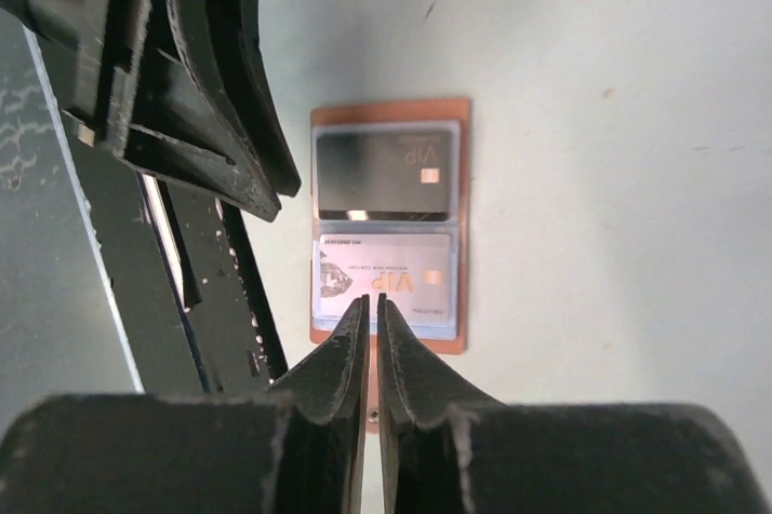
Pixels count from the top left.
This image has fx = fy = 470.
Which direction, right or left, takes the gripper closer to the pale credit card at (394, 265)?
Answer:
right
Which way does the black credit card at (384, 168) have to go in the picture to reach the pale credit card at (394, 265)? Up or down?
Answer:
down
Say the robot moves its gripper 100 millimetres forward in the direction it's pointing. Would the fingertips end up past where they'd be level with the black credit card at (384, 168)? Return a boolean.
Answer:
false
